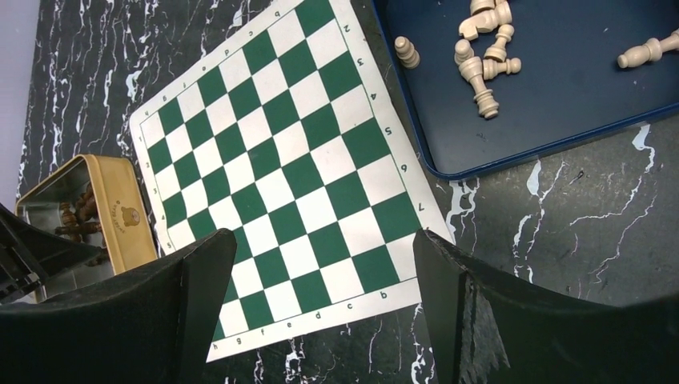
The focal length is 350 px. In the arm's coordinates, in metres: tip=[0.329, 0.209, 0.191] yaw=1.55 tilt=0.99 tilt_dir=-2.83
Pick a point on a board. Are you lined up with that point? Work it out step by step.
Board: pixel (275, 150)
Going straight down, the gripper lands at: (416, 221)
Offset right in the image ≈ -0.147 m
Offset up in the image ≈ 0.075 m
Image right, in the arm's axes = (cos(yaw), sin(yaw)) = (cos(1.55), sin(1.55)) = (0.021, 1.000)
Image up, in the arm's axes = (-sin(yaw), cos(yaw)) = (-1.000, 0.021)
Move = offset right · image right + offset up · image up = -0.147 · (0.021, 1.000) + 0.075 · (-1.000, 0.021) = (-0.078, -0.145) m
Goal = tip + move = (0.329, 0.209) + (-0.078, -0.145) = (0.251, 0.064) m
Distance to move = √((-0.078)² + (-0.145)²) = 0.165 m
Lined up (within 0.02 m)? 0.165 ≥ 0.02, so no
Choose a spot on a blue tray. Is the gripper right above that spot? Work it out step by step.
Blue tray: pixel (573, 99)
Going straight down, the gripper lands at: (416, 221)
Offset right in the image ≈ 0.120 m
Offset up in the image ≈ 0.092 m
Image right, in the arm's axes = (cos(yaw), sin(yaw)) = (cos(1.55), sin(1.55)) = (0.021, 1.000)
Image up, in the arm's axes = (-sin(yaw), cos(yaw)) = (-1.000, 0.021)
Move = offset right · image right + offset up · image up = 0.120 · (0.021, 1.000) + 0.092 · (-1.000, 0.021) = (-0.089, 0.122) m
Goal = tip + move = (0.329, 0.209) + (-0.089, 0.122) = (0.240, 0.331) m
Distance to move = √((-0.089)² + 0.122²) = 0.151 m
Lined up (within 0.02 m)? 0.151 ≥ 0.02, so no
